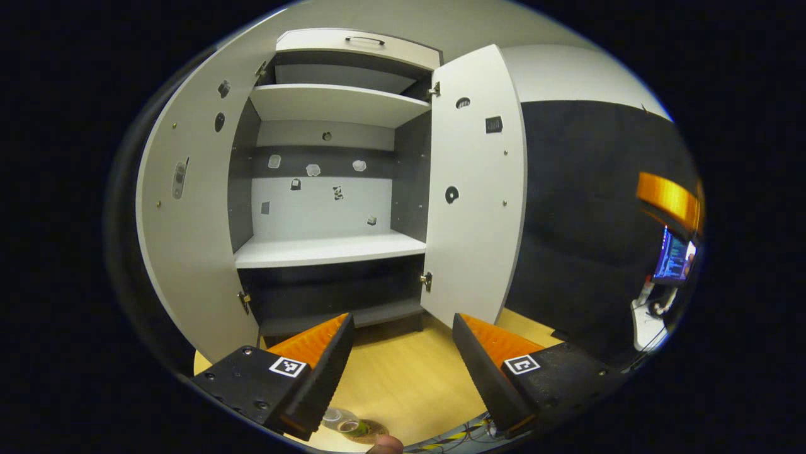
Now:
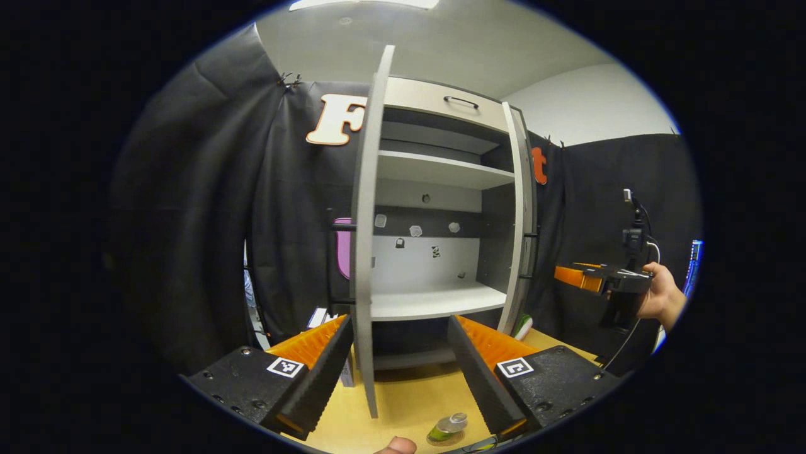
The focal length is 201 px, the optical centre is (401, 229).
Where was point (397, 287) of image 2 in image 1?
[293, 235]
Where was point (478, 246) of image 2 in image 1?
[390, 188]
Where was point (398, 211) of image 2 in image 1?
[294, 150]
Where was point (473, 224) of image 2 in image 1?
[383, 163]
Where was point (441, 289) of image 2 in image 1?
[346, 235]
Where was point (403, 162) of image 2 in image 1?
[289, 93]
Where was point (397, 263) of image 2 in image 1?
[292, 207]
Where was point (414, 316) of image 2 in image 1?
[286, 259]
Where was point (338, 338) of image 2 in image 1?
on the gripper
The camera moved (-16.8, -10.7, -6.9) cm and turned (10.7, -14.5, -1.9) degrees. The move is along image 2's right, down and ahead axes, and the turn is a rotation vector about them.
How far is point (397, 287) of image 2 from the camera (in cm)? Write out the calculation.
Match in image 1: (293, 235)
Lens distortion: too large to triangulate
Depth by eye ≈ 67.1 cm
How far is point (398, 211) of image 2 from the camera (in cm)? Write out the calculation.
Match in image 1: (294, 150)
Lens distortion: too large to triangulate
Depth by eye ≈ 69.0 cm
